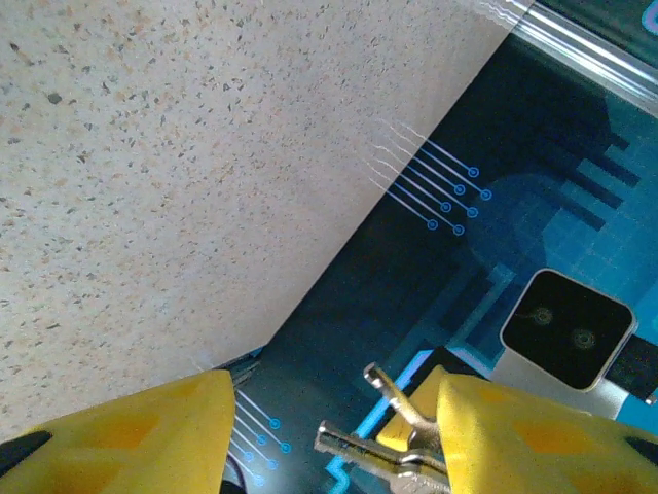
- When you look at this photo, can you tell me which of the two, the spot at pixel (565, 328) or the spot at pixel (235, 172), is positioned farther away from the camera that took it?
= spot at pixel (235, 172)
- How far back from the lens is the spot at pixel (5, 129), in mm? Just the number.
= 108
- Which is farther out, the spot at pixel (426, 15) or the spot at pixel (363, 15)?
= spot at pixel (426, 15)
- What's the distance from my viewpoint to the spot at pixel (270, 228), in mm? Just the number.
= 326
- Let me know the depth of the spot at pixel (77, 448). (in mm) Just the number.
= 60
